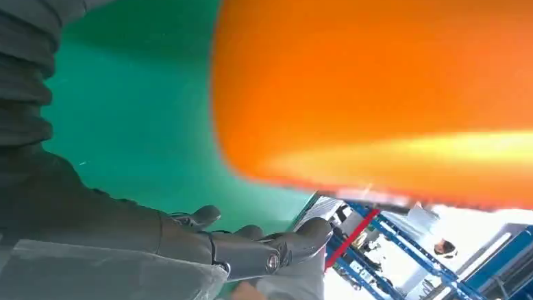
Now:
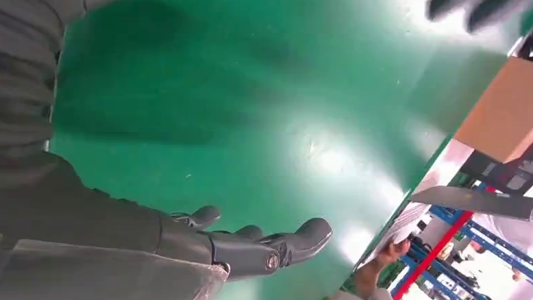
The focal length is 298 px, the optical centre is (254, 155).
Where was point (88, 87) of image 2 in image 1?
out of view
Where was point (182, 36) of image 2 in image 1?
[72, 38]
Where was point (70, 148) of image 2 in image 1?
out of view
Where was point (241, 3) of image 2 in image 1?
[134, 14]
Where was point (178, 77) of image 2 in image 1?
[68, 73]
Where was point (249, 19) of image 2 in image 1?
[142, 28]
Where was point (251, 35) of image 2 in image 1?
[145, 42]
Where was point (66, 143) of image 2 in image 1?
out of view
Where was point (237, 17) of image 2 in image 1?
[130, 25]
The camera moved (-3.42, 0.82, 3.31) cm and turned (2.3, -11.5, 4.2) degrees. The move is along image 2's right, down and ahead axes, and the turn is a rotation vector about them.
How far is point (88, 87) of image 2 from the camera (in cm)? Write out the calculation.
In image 1: out of view, so can't triangulate
Estimated depth ≈ 13.4 cm
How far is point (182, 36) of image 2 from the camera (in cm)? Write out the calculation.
In image 1: (72, 38)
Lens distortion: small
Without the rotation = (72, 38) rotated by (-2.3, 11.5, -4.2) degrees = (141, 72)
Parallax in x = 141 - 182 = -41 px
Pixels from centre = 141 - 254 = -113 px
Depth = (focal length * move right - pixels from centre * move ahead) / parallax = (298 * (-3.42) - (-113) * 3.31) / (-41) = (-1019.16 - (-374.03)) / (-41) = -645.13 / (-41) = 15.7 cm
